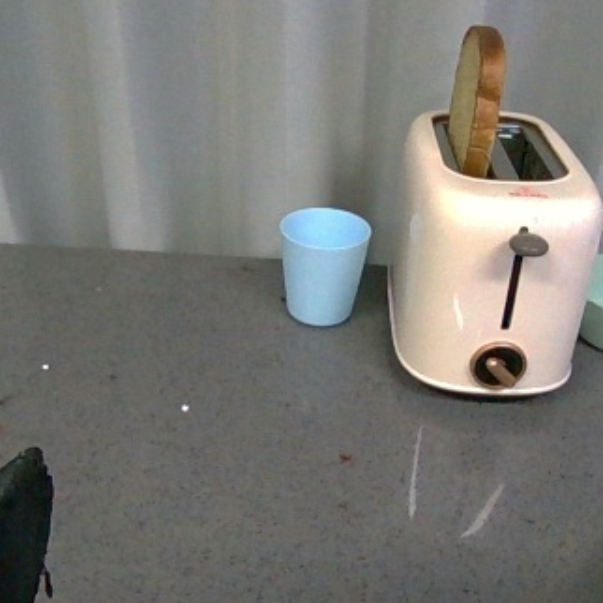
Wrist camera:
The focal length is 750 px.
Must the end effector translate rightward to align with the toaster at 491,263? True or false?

True

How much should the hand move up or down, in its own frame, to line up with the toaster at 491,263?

15.1 centimetres down

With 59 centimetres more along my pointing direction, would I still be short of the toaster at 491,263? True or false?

False

